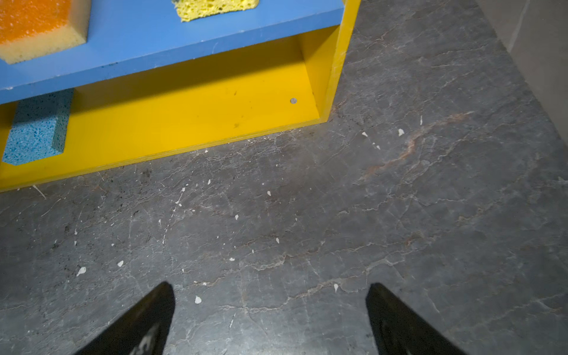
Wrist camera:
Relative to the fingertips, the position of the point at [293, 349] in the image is lower.
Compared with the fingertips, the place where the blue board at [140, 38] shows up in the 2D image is higher.
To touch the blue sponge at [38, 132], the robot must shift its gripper 35.0 cm to the left, 1.3 cm up and 22.5 cm forward.
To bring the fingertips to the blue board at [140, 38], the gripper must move 11.2 cm to the left, 11.1 cm up and 13.3 cm forward.
